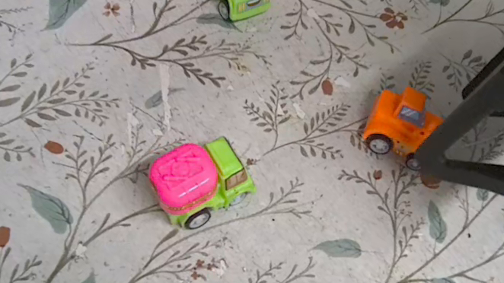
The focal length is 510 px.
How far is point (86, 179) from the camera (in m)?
0.256
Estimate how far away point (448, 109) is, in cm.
32.5
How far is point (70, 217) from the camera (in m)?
0.247
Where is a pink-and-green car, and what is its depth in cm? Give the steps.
Pixel: (200, 176)
Edges: (161, 205), (236, 155)
Apparent size = sqrt((236 - 161)^2 + (205 - 155)^2) = 90 px
True size: about 4.2 cm
Depth = focal length * true size / apparent size = 510 * 4.2 / 90 = 23.8 cm
